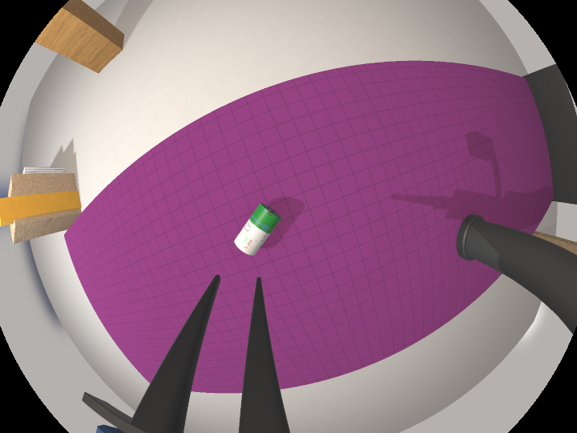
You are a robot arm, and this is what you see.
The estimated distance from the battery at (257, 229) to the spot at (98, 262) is 41.2 cm.
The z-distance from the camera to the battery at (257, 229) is 22.7 cm.
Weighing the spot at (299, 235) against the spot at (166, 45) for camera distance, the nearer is the spot at (299, 235).
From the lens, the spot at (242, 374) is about 30.4 cm away.
